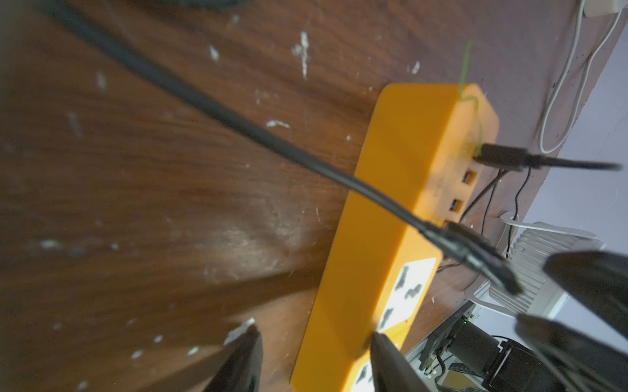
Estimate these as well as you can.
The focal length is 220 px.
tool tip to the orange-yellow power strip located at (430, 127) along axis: 1.6 centimeters
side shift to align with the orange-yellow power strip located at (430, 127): 4.0 centimeters to the right
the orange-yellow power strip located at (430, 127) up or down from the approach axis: up
